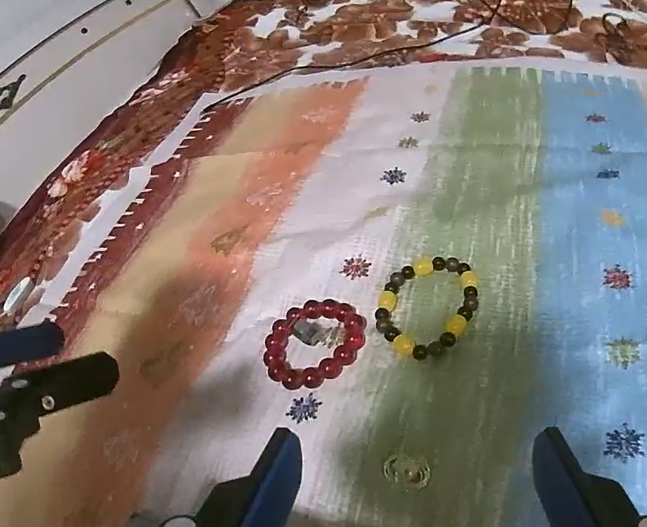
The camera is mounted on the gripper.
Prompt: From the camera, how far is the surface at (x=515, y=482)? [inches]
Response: roughly 7.9 inches

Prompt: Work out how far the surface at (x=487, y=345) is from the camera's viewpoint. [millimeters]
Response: roughly 267 millimeters

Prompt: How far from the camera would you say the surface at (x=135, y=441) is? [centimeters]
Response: roughly 29.6 centimeters

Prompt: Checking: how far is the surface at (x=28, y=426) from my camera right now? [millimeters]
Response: roughly 134 millimeters

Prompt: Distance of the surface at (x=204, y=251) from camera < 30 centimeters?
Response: nope

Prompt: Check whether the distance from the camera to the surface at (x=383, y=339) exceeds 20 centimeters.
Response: yep

